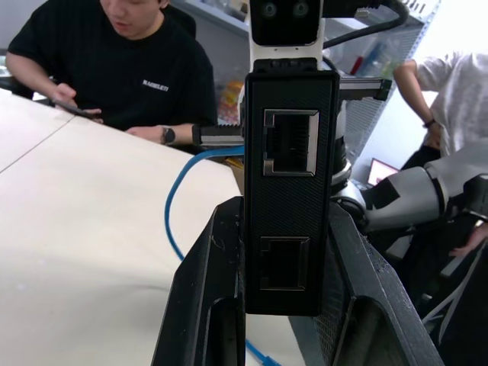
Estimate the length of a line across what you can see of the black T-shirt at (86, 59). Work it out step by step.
Physical size ~ 58.0 cm
Endpoints: (11, 42), (213, 89)
Size in the image = sqrt((213 - 11)**2 + (89 - 42)**2) = 207 px
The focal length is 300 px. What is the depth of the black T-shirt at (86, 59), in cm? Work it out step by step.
Distance = focal length * physical size / size in the image = 300 * 58.0 / 207 = 84.1 cm
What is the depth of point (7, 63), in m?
0.83
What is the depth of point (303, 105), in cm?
7.1
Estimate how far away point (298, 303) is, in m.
0.07
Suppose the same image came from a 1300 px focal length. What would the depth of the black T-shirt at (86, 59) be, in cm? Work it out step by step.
Distance = focal length * physical size / size in the image = 1300 * 58.0 / 207 = 364.3 cm
